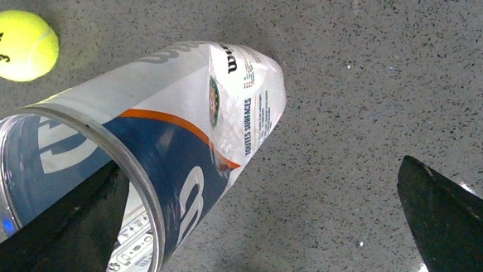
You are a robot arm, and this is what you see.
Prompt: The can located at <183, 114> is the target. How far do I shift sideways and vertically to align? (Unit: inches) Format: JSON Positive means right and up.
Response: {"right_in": -1.0, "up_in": 0.1}

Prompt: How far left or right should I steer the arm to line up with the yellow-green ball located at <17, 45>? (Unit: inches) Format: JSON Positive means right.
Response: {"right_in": -8.2}

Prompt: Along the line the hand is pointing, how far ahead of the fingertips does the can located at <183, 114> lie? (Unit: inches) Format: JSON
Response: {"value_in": 1.1}

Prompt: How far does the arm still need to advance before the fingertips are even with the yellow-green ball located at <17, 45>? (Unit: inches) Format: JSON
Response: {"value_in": 8.4}

